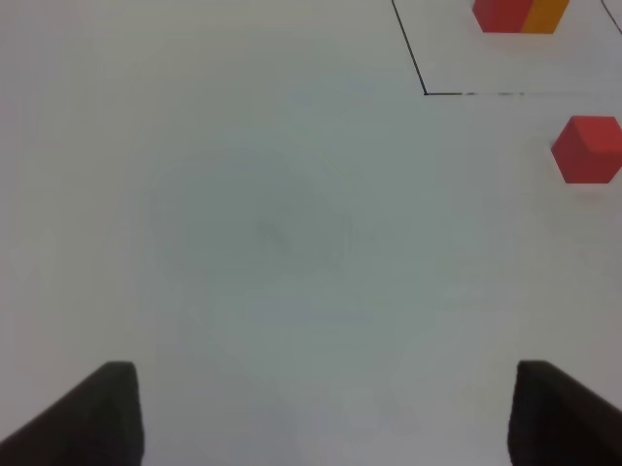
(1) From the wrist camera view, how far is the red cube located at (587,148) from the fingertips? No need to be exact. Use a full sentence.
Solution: The red cube located at (587,148) lies roughly 41 cm from the fingertips.
